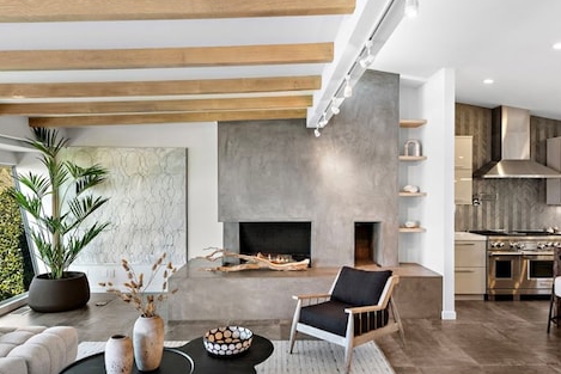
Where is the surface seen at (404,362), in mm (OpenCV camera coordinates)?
(1085, 1537, 3647)

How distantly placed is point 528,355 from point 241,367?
9.04 feet

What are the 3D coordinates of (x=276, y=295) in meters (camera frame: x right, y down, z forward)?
(-0.04, 1.28, 4.93)

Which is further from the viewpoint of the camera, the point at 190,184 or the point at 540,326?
the point at 190,184

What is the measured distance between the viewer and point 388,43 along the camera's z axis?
447 cm

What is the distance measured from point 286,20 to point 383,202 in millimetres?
3231

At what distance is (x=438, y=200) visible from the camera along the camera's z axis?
5.16m

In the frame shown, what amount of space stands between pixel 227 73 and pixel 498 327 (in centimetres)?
400

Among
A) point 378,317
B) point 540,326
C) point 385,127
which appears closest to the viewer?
point 378,317

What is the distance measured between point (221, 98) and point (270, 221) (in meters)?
1.76

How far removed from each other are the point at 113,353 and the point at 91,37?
7.03 ft

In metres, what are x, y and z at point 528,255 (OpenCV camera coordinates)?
(3.48, 0.96, 5.94)

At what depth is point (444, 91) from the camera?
5.06m

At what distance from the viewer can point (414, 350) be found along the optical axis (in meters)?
3.94

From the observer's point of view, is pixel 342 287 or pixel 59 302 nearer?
pixel 342 287

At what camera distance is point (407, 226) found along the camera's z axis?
5637 millimetres

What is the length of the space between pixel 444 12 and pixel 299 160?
8.37 ft

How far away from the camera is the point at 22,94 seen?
4132mm

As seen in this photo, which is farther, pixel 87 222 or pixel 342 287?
pixel 87 222

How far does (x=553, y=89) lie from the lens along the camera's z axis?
17.4 feet

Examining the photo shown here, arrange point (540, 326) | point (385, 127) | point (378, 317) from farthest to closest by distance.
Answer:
point (385, 127)
point (540, 326)
point (378, 317)

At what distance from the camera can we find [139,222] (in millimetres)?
6335

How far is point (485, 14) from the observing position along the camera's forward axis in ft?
11.7
